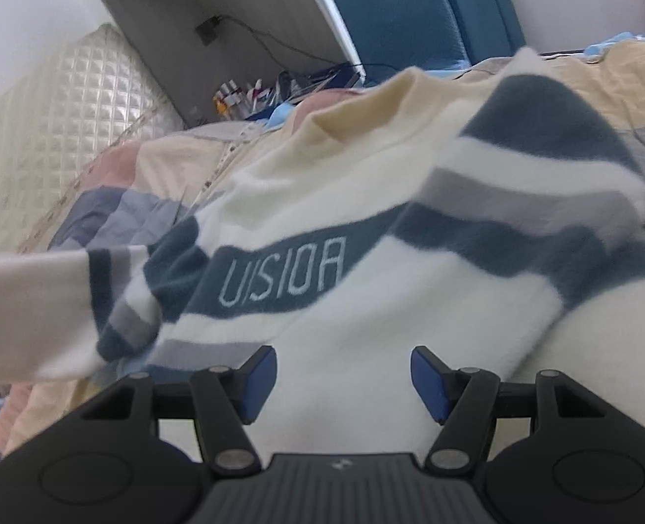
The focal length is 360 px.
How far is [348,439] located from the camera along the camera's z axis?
190 millimetres

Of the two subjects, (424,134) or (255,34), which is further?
(255,34)

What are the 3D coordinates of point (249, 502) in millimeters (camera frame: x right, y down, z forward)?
(-11, 36, 46)

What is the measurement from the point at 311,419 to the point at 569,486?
7.18 inches

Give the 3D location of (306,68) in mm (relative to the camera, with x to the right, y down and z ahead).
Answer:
(-64, -711, 1225)

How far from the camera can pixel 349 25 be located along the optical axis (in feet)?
3.51

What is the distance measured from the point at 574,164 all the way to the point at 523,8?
77.91 inches

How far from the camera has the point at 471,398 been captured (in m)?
0.08

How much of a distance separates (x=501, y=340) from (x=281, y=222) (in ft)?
0.90

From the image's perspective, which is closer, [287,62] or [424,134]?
[424,134]

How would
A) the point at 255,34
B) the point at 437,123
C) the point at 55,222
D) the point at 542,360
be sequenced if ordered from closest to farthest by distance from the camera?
the point at 542,360 → the point at 437,123 → the point at 55,222 → the point at 255,34

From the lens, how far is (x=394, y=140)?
390 millimetres

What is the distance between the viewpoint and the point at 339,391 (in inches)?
8.47

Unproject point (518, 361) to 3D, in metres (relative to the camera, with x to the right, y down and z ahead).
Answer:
(0.091, 0.047, 0.150)

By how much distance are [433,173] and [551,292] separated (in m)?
0.14

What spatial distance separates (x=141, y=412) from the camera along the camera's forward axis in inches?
2.76

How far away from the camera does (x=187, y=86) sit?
112.0cm

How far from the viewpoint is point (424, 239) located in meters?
0.24

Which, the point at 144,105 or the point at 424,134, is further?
the point at 144,105

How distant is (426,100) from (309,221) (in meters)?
0.20

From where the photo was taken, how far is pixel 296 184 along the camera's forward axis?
1.391 feet

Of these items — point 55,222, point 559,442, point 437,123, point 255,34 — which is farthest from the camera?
point 255,34

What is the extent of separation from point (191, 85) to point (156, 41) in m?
0.22
